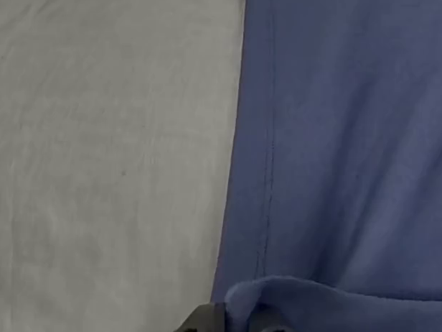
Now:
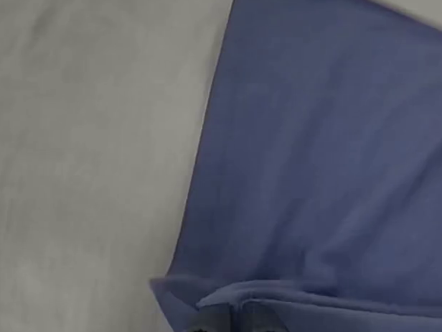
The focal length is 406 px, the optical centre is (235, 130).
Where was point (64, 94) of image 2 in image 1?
[85, 35]
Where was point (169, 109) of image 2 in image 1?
[201, 28]
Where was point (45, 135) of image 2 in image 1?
[67, 73]
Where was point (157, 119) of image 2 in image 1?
[189, 38]
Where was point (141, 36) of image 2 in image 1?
out of view
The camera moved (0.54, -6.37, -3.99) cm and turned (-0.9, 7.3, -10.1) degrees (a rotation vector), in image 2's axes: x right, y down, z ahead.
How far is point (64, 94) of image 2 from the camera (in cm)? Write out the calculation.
Match in image 1: (85, 35)
Lens distortion: too large to triangulate
Depth by eye ≈ 29.2 cm
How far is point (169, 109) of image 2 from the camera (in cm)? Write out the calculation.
Match in image 1: (201, 28)
Lens distortion: small
Without the rotation = (201, 28) rotated by (0.9, -7.3, 10.1) degrees = (168, 10)
Parallax in y = 10 - 109 = -99 px
Pixels from centre = 10 - 130 = -120 px
Depth = (focal length * move down - pixels from centre * move ahead) / parallax = (406 * (-6.37) - (-120) * (-3.99)) / (-99) = (-2586.22 - 478.8) / (-99) = -3065.02 / (-99) = 31.0 cm
